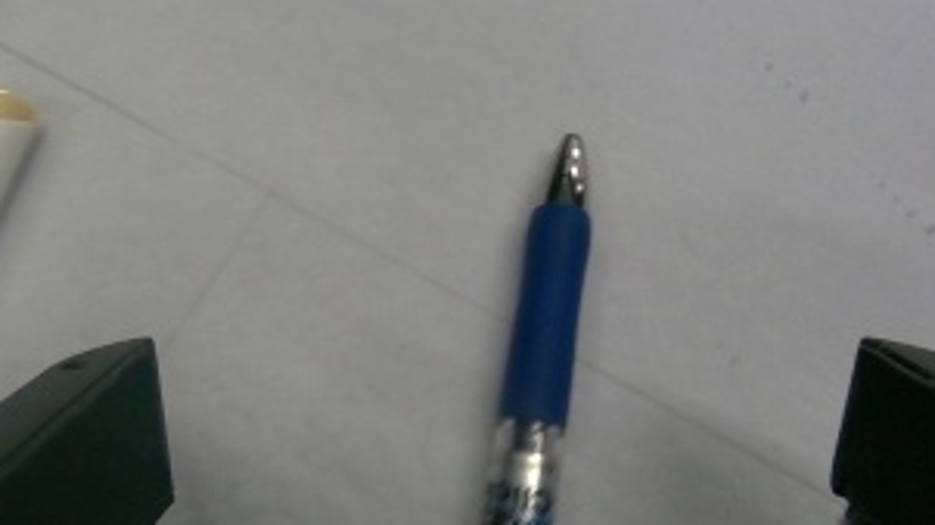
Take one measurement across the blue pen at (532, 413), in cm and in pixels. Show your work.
Actual size ≈ 1.1 cm
Edge pixels: (502, 411), (567, 417)
Size in the image = √((567 − 502)² + (417 − 411)²) = 65 px
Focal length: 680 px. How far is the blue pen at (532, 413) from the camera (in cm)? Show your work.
Depth = focal length × actual size ÷ size in the image = 680 × 1.1 ÷ 65 = 11.5 cm
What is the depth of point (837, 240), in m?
0.13
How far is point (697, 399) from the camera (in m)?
0.12
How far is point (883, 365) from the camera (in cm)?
8.1
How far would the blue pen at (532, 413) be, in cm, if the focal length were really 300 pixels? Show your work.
Depth = focal length × actual size ÷ size in the image = 300 × 1.1 ÷ 65 = 5.1 cm
